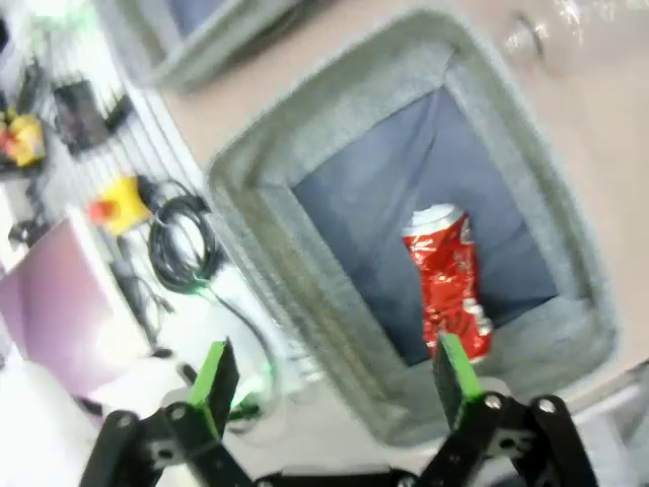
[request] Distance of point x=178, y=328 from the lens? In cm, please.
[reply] roughly 54.8 centimeters
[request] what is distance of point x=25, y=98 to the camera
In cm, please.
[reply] roughly 57.9 centimeters
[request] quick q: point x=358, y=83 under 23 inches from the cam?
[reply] yes
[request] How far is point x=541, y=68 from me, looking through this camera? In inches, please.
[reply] roughly 9.4 inches
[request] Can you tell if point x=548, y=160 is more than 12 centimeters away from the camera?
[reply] yes
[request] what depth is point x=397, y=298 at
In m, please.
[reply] roughly 0.323 meters
